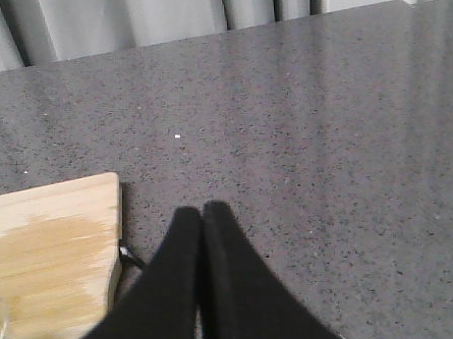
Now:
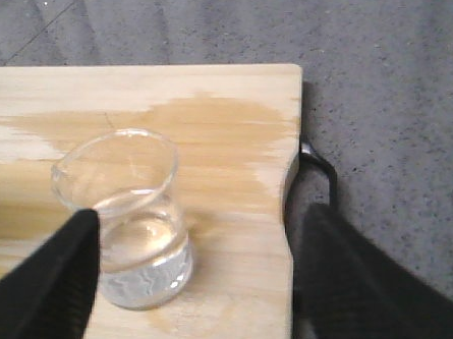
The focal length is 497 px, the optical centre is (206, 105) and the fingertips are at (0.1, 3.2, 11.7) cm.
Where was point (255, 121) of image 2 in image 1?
[82, 236]
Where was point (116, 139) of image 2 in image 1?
out of view
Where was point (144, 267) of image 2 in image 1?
out of view
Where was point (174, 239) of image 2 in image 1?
out of view
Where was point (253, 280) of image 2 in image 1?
out of view
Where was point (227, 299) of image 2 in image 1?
out of view
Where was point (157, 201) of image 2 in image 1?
out of view
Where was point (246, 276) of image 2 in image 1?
out of view
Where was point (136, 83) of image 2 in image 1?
out of view
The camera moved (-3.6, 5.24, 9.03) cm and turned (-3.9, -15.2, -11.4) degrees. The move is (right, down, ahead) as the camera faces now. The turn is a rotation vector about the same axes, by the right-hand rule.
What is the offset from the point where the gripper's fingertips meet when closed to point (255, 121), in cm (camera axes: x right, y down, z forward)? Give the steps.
In image 1: (82, 236)
Lens distortion: small
Corrected for the turn = (82, 236) rotated by (3.9, 15.2, 11.4) degrees = (197, 184)
Shift in y = 184 - 121 = 63 px
Pixels from centre = 184 - 105 = 79 px
Depth = (focal length * move down - pixels from centre * move ahead) / shift = (497 * 5.24 - 79 * 9.03) / 63 = (2604.28 - 713.37) / 63 = 1890.91 / 63 = 30.0 cm
Right of the camera = (x - centre x) * depth / focal length = (255 - 206) * 30.0 / 497 = 3.0 cm
Down from the camera = (y - centre y) * depth / focal length = (121 - 105) * 30.0 / 497 = 1.0 cm
Offset = (right, down, depth) - fingertips = (3.0, 1.0, 30.0) - (0.1, 3.2, 11.7) = (2.9, -2.2, 18.3) cm
If I closed now, would that point be between the fingertips? no
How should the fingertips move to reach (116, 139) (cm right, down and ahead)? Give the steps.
In image 1: out of view, so can't triangulate
Depth by eye: about 20.8 cm
Right of the camera = (x - centre x) * depth / focal length = (116 - 206) * 20.8 / 497 = -3.8 cm
Down from the camera = (y - centre y) * depth / focal length = (139 - 105) * 20.8 / 497 = 1.4 cm
Offset = (right, down, depth) - fingertips = (-3.8, 1.4, 20.8) - (0.1, 3.2, 11.7) = (-3.9, -1.8, 9.1) cm
If I closed now, would that point be between the fingertips? no
